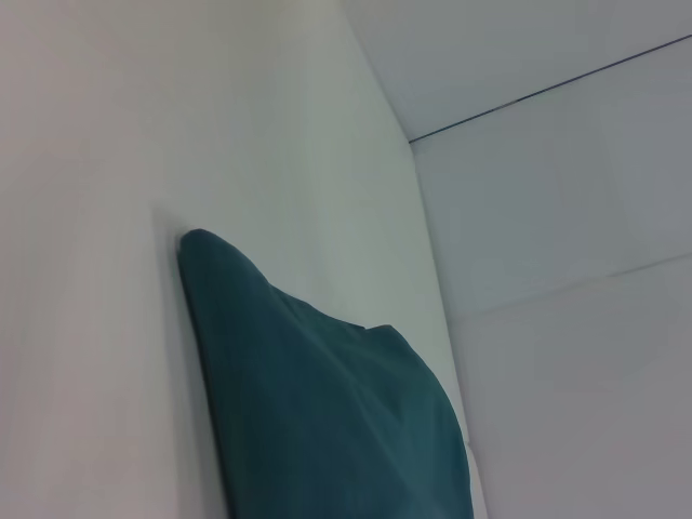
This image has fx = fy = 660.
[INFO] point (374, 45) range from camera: 1022mm.
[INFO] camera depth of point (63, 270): 247mm.
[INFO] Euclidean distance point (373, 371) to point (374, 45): 729mm.
